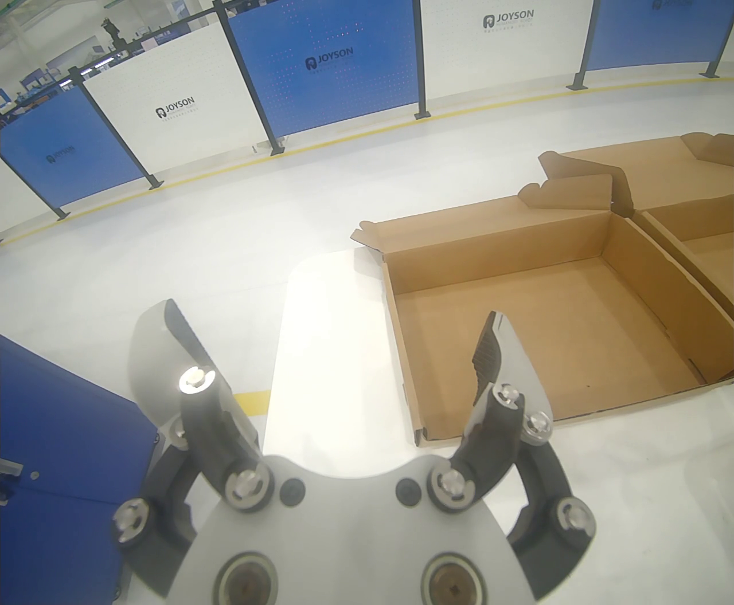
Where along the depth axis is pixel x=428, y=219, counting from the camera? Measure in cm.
55
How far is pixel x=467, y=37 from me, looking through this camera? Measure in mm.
2098
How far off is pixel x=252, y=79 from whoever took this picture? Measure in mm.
2334
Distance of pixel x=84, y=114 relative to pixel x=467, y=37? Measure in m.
3.66
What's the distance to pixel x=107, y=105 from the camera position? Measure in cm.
242
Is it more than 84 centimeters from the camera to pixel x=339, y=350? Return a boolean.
false
